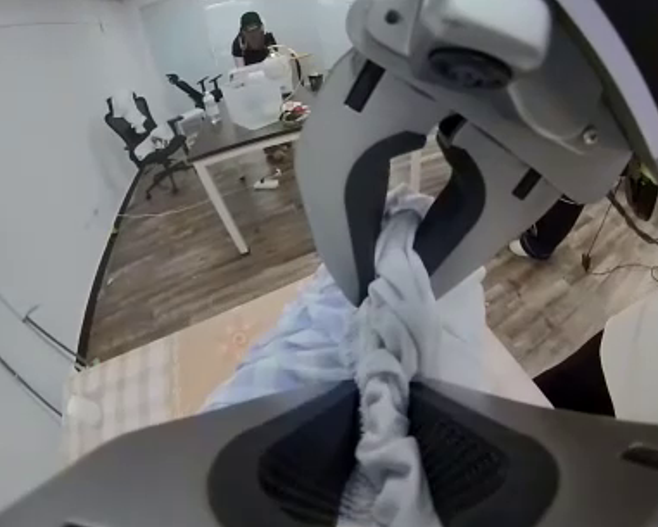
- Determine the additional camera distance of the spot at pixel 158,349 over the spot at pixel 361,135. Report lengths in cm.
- 45.3 cm
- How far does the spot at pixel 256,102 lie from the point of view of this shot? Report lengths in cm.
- 120.7 cm
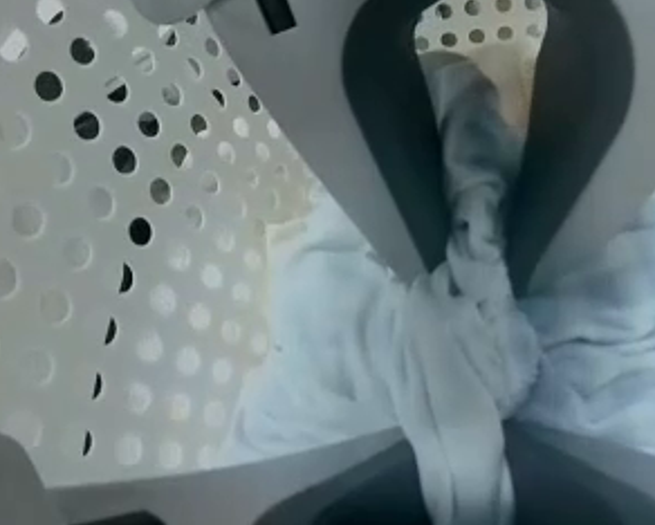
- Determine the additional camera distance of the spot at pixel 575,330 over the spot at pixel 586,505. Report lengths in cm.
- 4.1 cm
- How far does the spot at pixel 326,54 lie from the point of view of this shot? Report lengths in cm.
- 5.7 cm
